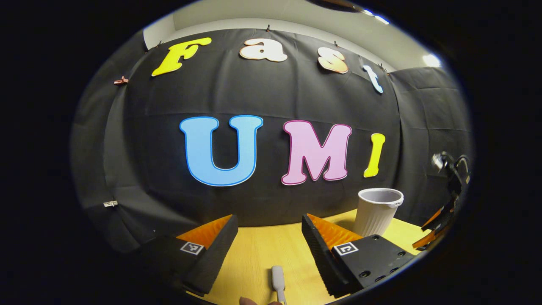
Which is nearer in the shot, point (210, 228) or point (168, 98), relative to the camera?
point (210, 228)

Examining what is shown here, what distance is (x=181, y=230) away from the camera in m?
0.52

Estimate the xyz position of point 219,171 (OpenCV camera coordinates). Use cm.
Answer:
(-20.5, 7.7, 51.6)

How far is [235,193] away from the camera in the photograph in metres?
0.55

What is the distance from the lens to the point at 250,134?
52.3 cm

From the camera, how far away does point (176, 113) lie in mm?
458

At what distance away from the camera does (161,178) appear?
475 mm

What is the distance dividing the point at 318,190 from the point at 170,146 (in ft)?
2.39

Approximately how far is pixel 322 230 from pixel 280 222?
0.62 meters

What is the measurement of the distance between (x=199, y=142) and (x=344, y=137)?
66.1cm

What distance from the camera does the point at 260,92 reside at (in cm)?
52.1

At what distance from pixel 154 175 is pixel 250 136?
1.696ft

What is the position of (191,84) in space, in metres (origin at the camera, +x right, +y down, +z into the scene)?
(-0.356, -0.363, 0.456)

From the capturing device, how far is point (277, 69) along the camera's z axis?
52.5 centimetres

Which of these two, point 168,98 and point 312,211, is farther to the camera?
point 312,211

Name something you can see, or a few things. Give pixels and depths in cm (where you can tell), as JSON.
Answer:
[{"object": "pale ceiling", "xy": [296, 17]}, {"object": "bright light", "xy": [431, 60]}, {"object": "black cloth wall", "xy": [271, 92], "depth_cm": 52.8}]

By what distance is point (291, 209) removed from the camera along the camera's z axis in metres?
0.61
